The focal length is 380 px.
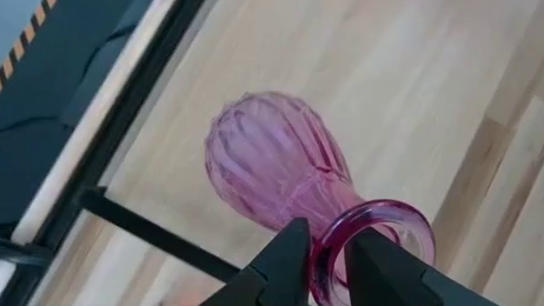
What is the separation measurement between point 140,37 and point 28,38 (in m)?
1.057

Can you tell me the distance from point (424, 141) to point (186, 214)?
16.3 centimetres

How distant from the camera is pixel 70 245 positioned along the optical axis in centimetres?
38.1

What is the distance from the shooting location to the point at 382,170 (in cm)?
24.9

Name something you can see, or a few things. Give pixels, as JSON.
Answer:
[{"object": "pink vase", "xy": [270, 166]}]

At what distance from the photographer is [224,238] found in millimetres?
241

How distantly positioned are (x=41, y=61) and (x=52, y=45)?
0.195ft

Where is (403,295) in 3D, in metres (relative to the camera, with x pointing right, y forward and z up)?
(0.022, 0.062, -0.024)

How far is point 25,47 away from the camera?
1.215 metres

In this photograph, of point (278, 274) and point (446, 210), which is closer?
point (278, 274)

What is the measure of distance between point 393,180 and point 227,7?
0.158 meters

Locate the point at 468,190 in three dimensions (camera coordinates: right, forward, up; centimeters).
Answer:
(21.2, 39.6, -4.0)

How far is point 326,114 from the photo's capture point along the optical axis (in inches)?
9.90

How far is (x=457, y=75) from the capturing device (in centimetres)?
25.6

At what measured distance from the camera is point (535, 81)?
1.344ft

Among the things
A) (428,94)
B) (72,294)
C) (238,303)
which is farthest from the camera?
(72,294)

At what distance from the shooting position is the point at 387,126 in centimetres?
25.2

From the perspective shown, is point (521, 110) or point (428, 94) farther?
point (521, 110)
